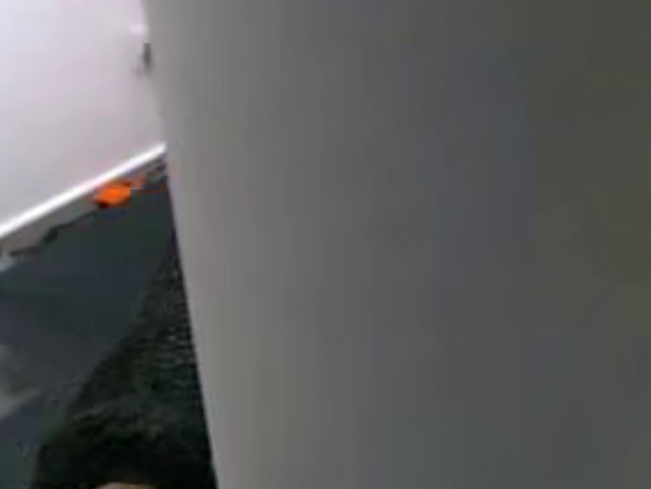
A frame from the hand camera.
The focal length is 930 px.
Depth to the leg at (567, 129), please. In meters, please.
Looks like 0.050 meters.
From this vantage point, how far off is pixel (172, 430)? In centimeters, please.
Depth: 6.8 centimeters.
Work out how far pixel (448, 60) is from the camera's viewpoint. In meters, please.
Estimated at 0.049 meters.
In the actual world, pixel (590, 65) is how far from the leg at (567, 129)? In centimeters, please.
approx 0.4 centimeters
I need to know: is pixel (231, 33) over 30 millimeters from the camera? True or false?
true
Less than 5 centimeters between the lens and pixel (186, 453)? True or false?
false
